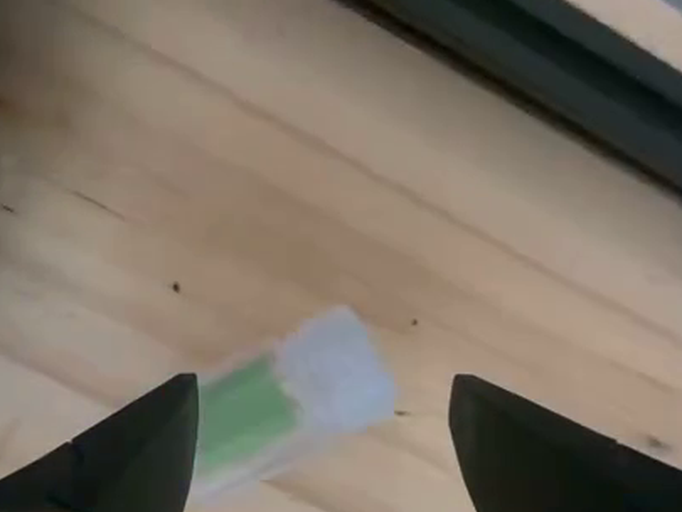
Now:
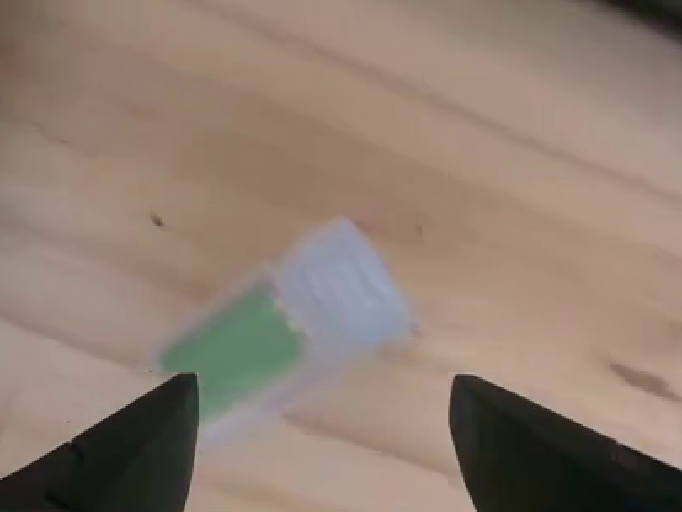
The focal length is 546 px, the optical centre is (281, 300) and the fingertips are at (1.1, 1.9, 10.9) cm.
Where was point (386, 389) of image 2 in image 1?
[369, 465]
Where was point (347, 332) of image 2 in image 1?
[339, 408]
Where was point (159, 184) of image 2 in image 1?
[180, 254]
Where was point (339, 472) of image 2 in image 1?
out of view
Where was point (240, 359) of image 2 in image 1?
[237, 422]
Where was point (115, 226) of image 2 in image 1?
[135, 287]
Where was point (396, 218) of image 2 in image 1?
[393, 310]
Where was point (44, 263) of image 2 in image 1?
[64, 313]
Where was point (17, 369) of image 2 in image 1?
[20, 406]
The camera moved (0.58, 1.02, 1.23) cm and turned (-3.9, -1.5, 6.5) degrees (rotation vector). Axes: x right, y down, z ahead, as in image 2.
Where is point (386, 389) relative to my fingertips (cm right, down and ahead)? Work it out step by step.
In image 1: (369, 465)
Lens distortion: small
With the camera's turn undone = (369, 465) rotated by (3.9, 1.5, -6.5) degrees = (398, 414)
Parallax in y = 414 − 389 = 25 px
Pixels from centre = 414 − 300 = 114 px
Depth = (focal length × move down − pixels from centre × move ahead) / parallax = (546 × 1.02 − 114 × 1.23) / 25 = (556.92 − 140.22) / 25 = 416.7 / 25 = 16.7 cm
Right of the camera = (x − centre x) × depth / focal length = (386 − 281) × 16.7 / 546 = 3.2 cm
Down from the camera = (y − centre y) × depth / focal length = (389 − 300) × 16.7 / 546 = 2.7 cm
Offset = (right, down, depth) − fingertips = (3.2, 2.7, 16.7) − (1.1, 1.9, 10.9) = (2.1, 0.8, 5.8) cm
Would closing now pinch that exact spot? no
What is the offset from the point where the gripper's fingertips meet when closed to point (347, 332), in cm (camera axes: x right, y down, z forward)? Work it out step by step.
In image 1: (339, 408)
Lens distortion: small
With the camera's turn undone = (339, 408) rotated by (3.9, 1.5, -6.5) degrees = (362, 362)
Parallax in y = 362 − 332 = 30 px
Pixels from centre = 362 − 300 = 62 px
Depth = (focal length × move down − pixels from centre × move ahead) / parallax = (546 × 1.02 − 62 × 1.23) / 30 = (556.92 − 76.26) / 30 = 480.66 / 30 = 16.0 cm
Right of the camera = (x − centre x) × depth / focal length = (347 − 281) × 16.0 / 546 = 1.9 cm
Down from the camera = (y − centre y) × depth / focal length = (332 − 300) × 16.0 / 546 = 0.9 cm
Offset = (right, down, depth) − fingertips = (1.9, 0.9, 16.0) − (1.1, 1.9, 10.9) = (0.8, -1.0, 5.1) cm
Would closing now pinch that exact spot? no
